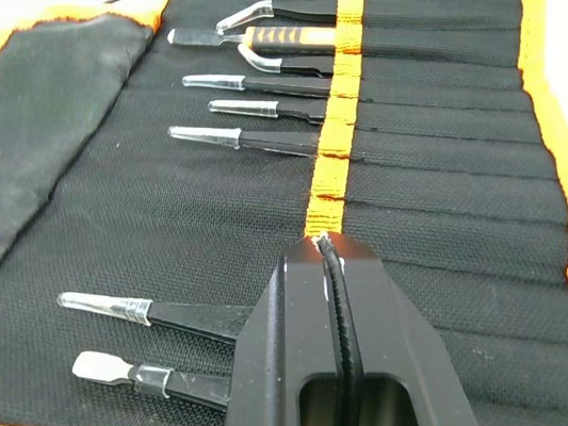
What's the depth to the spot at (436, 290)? 10.6 centimeters.
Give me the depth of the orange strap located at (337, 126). 14.4 centimeters.
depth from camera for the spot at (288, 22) 18.7 centimeters.
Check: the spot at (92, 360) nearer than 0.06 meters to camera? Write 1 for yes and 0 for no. 0
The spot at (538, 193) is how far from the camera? 12.1 centimeters.
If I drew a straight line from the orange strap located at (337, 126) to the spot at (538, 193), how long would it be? 6.5 centimeters.
